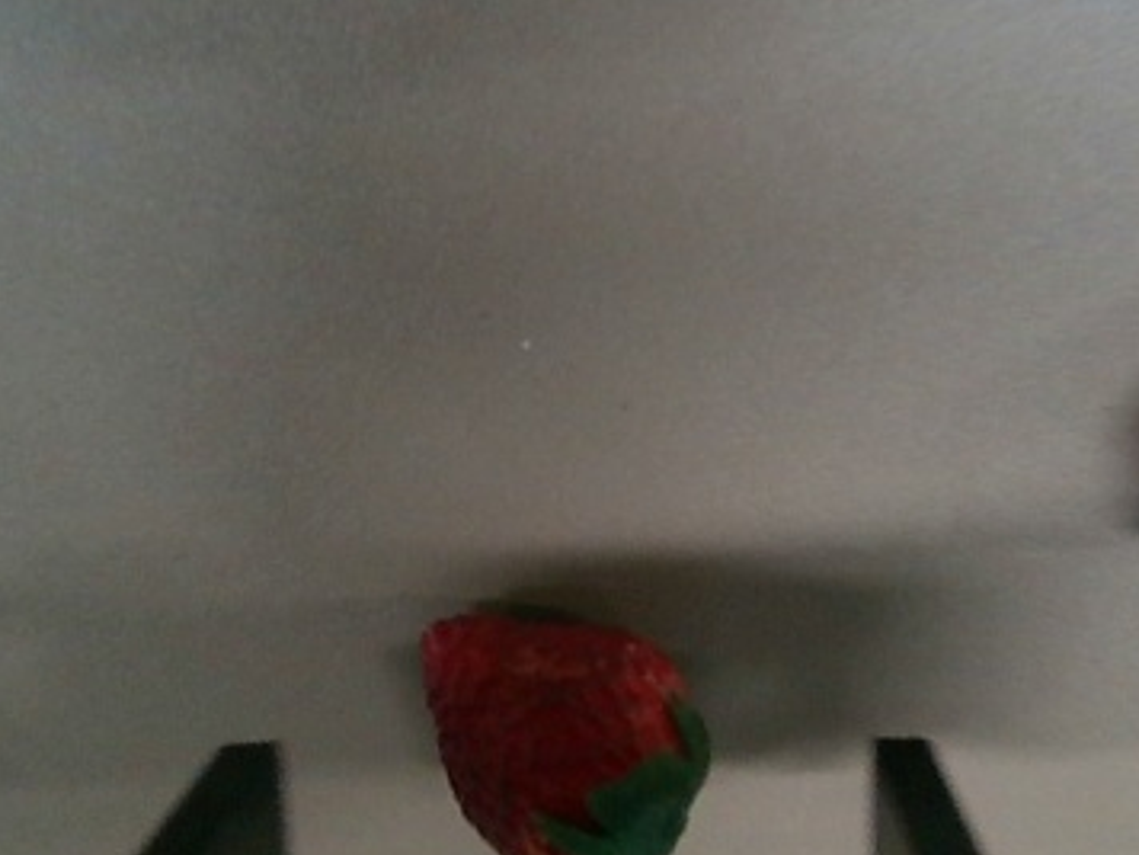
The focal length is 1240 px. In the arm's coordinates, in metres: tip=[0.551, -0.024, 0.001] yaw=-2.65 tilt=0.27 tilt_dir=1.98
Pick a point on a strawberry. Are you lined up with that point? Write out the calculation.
Strawberry: at (571, 731)
Where the gripper would land: (579, 785)
Offset right in the image ≈ 0.000 m
Offset up in the image ≈ 0.017 m
Image right, in the arm's axes = (cos(yaw), sin(yaw)) = (cos(-2.65), sin(-2.65)) = (-0.882, -0.472)
Image up, in the arm's axes = (-sin(yaw), cos(yaw)) = (0.472, -0.882)
Move = offset right × image right + offset up × image up = 0.000 × (-0.882, -0.472) + 0.017 × (0.472, -0.882) = (0.008, -0.015) m
New position = tip + move = (0.551, -0.024) + (0.008, -0.015) = (0.559, -0.039) m
Distance to move = √(0.008² + (-0.015)²) = 0.017 m
Lined up (within 0.02 m)? 0.017 < 0.02, so yes
